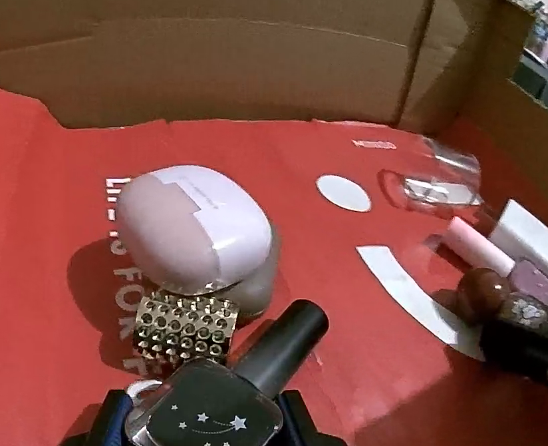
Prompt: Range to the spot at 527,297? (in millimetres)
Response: 157 millimetres

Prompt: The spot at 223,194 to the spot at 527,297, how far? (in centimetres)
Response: 13.8 centimetres

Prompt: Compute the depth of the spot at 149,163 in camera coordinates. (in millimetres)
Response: 211 millimetres

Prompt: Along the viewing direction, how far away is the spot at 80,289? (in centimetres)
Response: 14.2 centimetres

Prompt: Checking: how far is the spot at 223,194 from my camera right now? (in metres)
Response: 0.132 metres

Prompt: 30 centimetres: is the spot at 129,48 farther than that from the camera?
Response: no

